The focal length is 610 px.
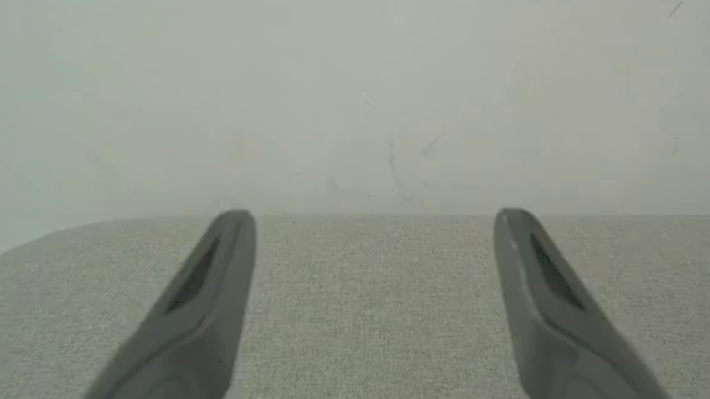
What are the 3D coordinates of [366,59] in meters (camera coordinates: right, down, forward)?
(0.009, -0.123, 0.526)

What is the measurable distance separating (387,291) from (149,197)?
0.34 metres

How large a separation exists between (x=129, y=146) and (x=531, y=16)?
0.39 metres

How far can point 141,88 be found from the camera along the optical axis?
554 millimetres

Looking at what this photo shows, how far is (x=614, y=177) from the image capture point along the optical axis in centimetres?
56.8

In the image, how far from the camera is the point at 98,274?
1.330 ft

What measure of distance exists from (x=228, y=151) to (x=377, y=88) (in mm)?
155

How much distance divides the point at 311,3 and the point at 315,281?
0.815ft

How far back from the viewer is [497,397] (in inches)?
11.24

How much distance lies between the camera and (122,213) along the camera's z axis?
626 millimetres

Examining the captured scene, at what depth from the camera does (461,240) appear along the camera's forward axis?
403 millimetres

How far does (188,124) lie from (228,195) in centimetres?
8.0

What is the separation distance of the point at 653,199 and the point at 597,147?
83mm

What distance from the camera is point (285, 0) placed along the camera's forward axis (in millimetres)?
504

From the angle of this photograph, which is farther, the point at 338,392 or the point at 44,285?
the point at 44,285

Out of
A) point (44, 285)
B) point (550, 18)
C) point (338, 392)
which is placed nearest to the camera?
point (338, 392)

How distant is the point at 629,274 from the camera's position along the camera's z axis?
355 millimetres

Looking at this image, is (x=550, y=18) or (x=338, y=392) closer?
(x=338, y=392)

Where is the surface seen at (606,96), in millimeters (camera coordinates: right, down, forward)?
(225, -92, 529)

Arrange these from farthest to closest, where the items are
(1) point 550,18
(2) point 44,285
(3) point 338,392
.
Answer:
(1) point 550,18 → (2) point 44,285 → (3) point 338,392

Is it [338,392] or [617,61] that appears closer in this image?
[338,392]

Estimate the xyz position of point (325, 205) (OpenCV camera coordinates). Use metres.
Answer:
(-0.029, 0.005, 0.608)

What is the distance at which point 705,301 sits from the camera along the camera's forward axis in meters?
0.33
